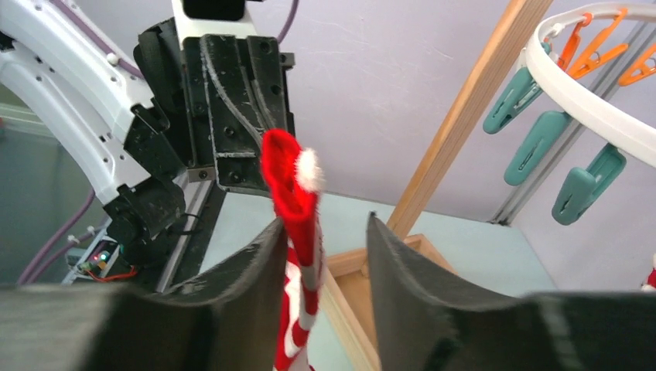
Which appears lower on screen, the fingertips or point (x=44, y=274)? In the photo, point (x=44, y=274) appears lower than the fingertips.
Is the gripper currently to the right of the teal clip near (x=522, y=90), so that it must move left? Nope
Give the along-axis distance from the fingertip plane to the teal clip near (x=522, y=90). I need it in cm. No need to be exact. The approach depth from the fingertips to the teal clip near (x=522, y=90) is about 15 centimeters.
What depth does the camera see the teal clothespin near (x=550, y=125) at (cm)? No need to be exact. The teal clothespin near (x=550, y=125) appears at a camera distance of 22 centimeters.
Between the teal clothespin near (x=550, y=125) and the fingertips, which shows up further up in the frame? In the frame, the teal clothespin near (x=550, y=125) appears further up.
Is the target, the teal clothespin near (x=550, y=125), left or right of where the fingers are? With respect to the fingers, the teal clothespin near (x=550, y=125) is located on the right.
